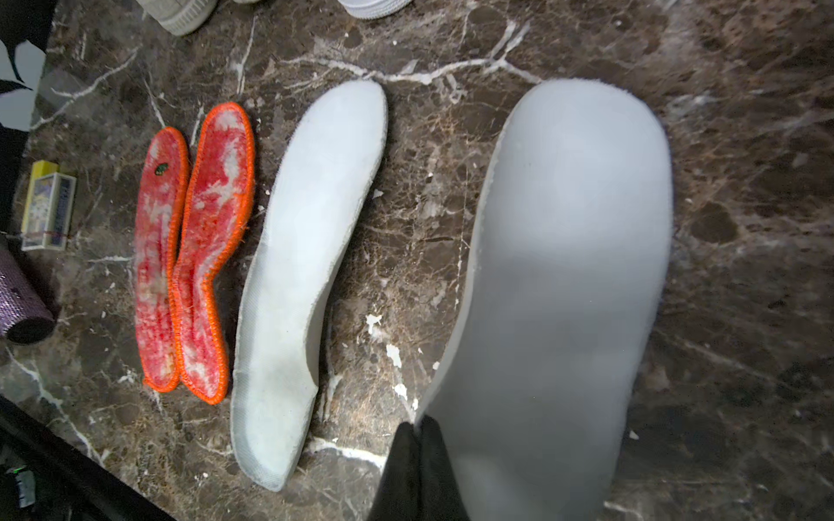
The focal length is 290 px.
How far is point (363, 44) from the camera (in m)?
0.219
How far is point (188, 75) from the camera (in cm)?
30.4
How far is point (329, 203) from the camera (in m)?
0.190
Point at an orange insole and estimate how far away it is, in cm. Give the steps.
Position in the image: (163, 183)
Endpoints: (153, 388), (165, 128)
Span in pixels = √((165 - 153)² + (388 - 128)²) = 260 px
Real span ≈ 23.3 cm
Distance from the camera = focal length × real span / span in pixels = 290 × 23.3 / 260 = 26.0 cm
